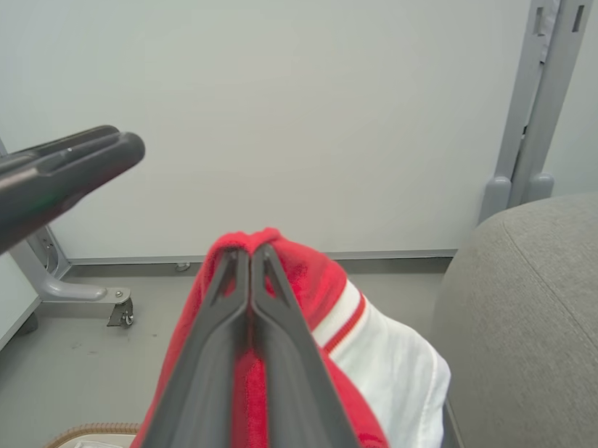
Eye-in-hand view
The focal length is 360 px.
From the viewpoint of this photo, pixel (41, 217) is 11 centimeters away.
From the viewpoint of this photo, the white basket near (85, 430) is 40 centimeters away.
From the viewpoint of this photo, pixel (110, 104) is 61 centimeters away.
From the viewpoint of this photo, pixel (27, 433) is 54 centimeters away.
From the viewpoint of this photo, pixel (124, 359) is 66 centimeters away.
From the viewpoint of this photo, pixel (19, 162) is 12 centimeters away.
